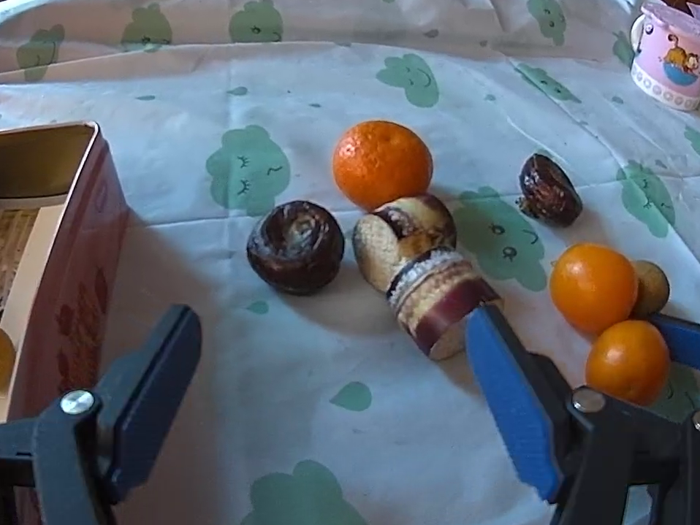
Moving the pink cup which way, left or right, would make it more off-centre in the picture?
right

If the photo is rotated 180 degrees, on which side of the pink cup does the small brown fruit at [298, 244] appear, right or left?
right

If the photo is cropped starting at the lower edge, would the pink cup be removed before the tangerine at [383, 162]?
no

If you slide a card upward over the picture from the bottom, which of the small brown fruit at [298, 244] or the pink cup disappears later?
the pink cup

